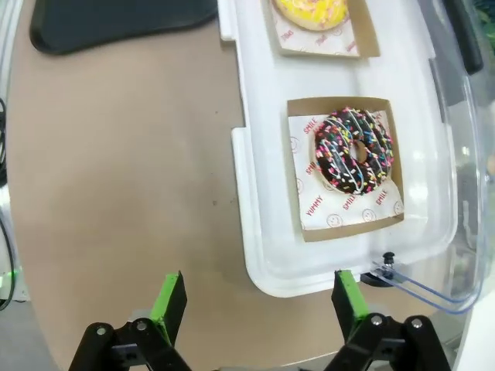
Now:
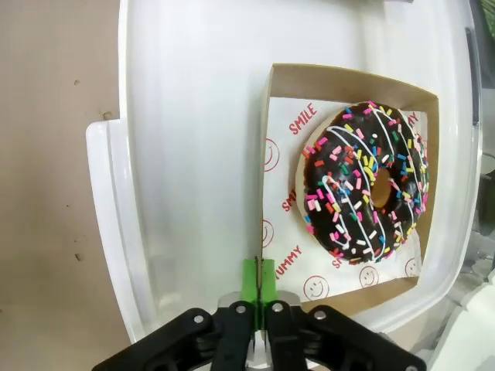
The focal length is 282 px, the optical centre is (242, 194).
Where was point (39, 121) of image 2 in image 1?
[198, 126]
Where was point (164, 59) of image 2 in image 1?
[262, 99]
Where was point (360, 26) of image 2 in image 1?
[354, 74]
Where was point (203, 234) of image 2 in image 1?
[285, 182]
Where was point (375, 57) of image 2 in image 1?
[365, 90]
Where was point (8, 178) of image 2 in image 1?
[177, 155]
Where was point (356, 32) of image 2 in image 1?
[353, 78]
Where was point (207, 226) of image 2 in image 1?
[287, 178]
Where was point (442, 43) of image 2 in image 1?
[411, 73]
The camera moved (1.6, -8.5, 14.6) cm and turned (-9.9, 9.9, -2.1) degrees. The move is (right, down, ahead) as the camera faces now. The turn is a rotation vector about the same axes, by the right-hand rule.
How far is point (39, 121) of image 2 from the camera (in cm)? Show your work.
Same point in image 1: (198, 126)
Lens distortion: too large to triangulate
Depth by eye ≈ 11.8 cm
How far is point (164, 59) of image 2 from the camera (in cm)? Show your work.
Same point in image 1: (262, 99)
Lens distortion: too large to triangulate
Depth by eye ≈ 12.5 cm
